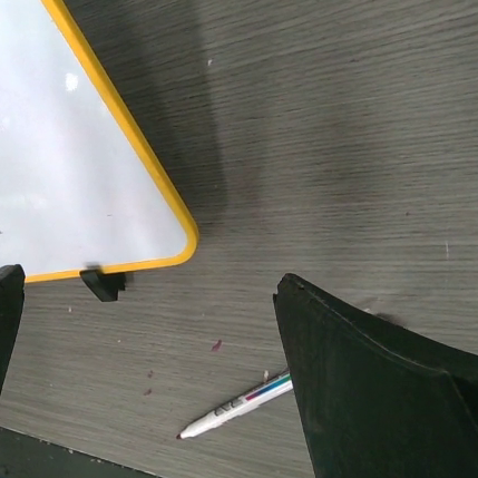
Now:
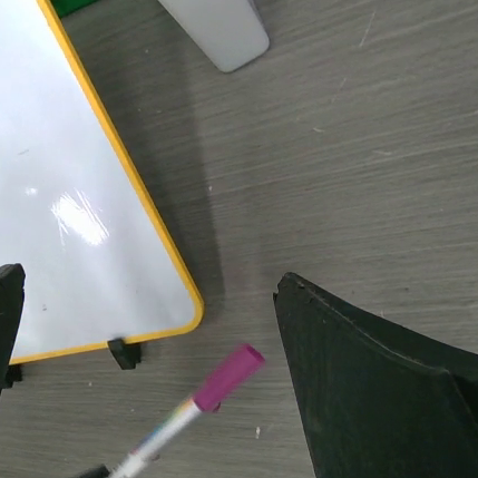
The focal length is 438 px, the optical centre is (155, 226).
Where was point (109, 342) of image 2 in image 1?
[82, 273]
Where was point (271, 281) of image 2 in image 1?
[292, 196]
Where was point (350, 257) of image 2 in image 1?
[409, 164]
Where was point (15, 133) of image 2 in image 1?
out of view
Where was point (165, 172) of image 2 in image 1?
[146, 39]
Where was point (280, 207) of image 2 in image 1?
[310, 90]
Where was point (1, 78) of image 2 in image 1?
out of view
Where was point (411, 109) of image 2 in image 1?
out of view
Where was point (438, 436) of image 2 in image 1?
on the gripper
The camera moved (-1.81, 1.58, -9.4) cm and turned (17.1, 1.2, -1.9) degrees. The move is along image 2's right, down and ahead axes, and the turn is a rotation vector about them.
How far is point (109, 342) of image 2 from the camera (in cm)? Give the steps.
Same point in image 1: (82, 273)
Lens distortion: small
With the camera's turn undone = (82, 273) rotated by (-17.1, -1.2, 1.9) degrees = (62, 411)
Shift in y = 411 - 342 = 69 px
Pixels from centre = 411 - 226 = 185 px
Depth = (focal length * move down - pixels from centre * move ahead) / shift = (438 * 1.58 - 185 * (-9.4)) / 69 = (692.04 - (-1739)) / 69 = 2431.04 / 69 = 35.2 cm
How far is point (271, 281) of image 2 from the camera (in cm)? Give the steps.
Same point in image 1: (292, 196)
Lens distortion: small
With the camera's turn undone = (292, 196) rotated by (-17.1, -1.2, 1.9) degrees = (284, 333)
Shift in y = 333 - 281 = 52 px
Pixels from centre = 333 - 226 = 107 px
Depth = (focal length * move down - pixels from centre * move ahead) / shift = (438 * 1.58 - 107 * (-9.4)) / 52 = (692.04 - (-1005.8)) / 52 = 1697.84 / 52 = 32.7 cm
